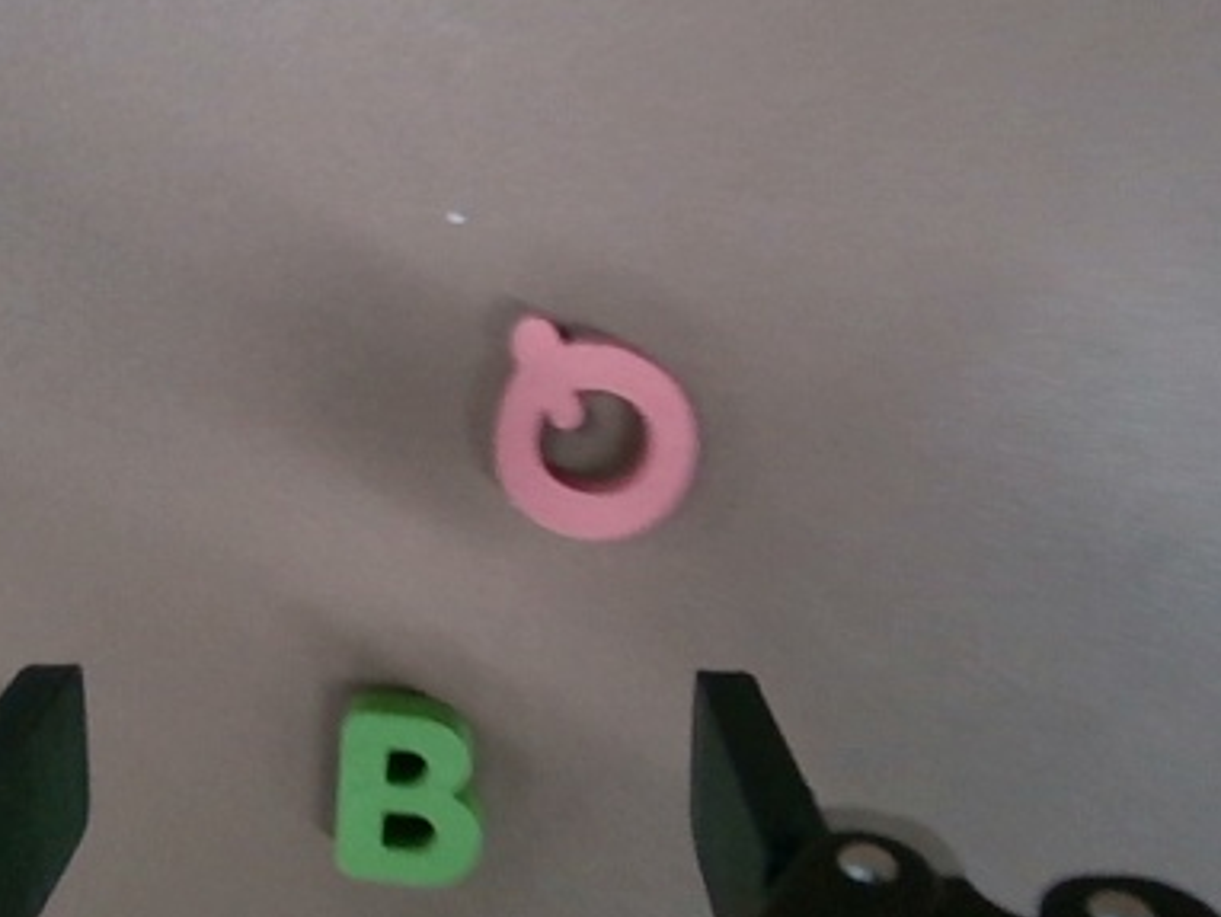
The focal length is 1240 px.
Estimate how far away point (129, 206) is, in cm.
21.1
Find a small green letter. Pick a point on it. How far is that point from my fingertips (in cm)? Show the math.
Where the fingertips would meet: at (386, 756), depth ≈ 16.4 cm
Small green letter: at (407, 825), depth ≈ 21.9 cm
Ahead = object depth − fingertip depth = 21.9 − 16.4 = 5.5 cm
Right of the fingertips ≈ 0.0 cm
Down from the fingertips ≈ 3.3 cm
Total distance = √(ahead² + right² + down²) = √(5.5² + 0.0² + 3.3²) = 6.4 cm
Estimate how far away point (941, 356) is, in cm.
20.3
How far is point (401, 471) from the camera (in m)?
0.213
